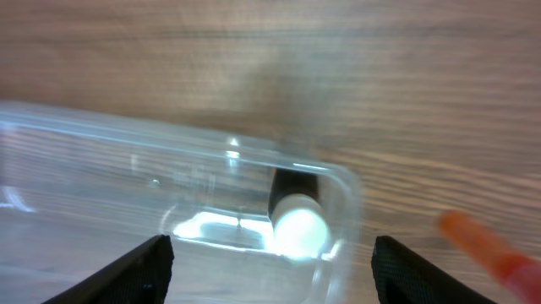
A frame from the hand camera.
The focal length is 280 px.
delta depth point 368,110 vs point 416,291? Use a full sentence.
Taking point 416,291 as the reference, point 368,110 is farther away by 17.6cm.
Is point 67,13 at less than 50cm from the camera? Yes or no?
Yes
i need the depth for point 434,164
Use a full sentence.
Looking through the camera, point 434,164 is about 25.1cm away.
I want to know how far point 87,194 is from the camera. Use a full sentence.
Point 87,194 has a depth from the camera of 26.9cm.
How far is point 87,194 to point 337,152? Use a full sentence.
Measured point to point, point 87,194 and point 337,152 are 24.6cm apart.
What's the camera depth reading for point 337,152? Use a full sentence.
The photo places point 337,152 at a depth of 25.2cm.
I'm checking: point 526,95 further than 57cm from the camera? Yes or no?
No
